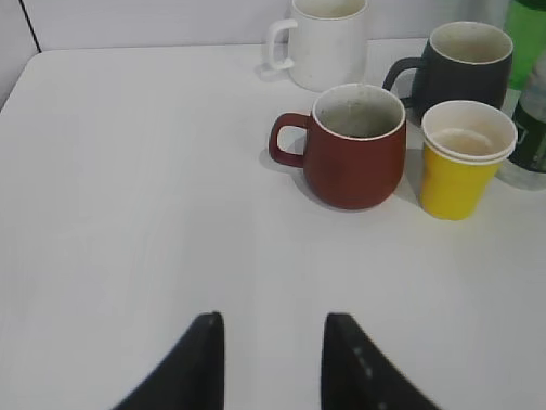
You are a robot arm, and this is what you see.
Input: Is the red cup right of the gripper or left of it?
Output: right
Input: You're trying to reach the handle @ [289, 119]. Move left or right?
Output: right
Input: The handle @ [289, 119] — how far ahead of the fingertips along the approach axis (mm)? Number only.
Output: 367
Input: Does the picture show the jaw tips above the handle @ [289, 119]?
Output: no
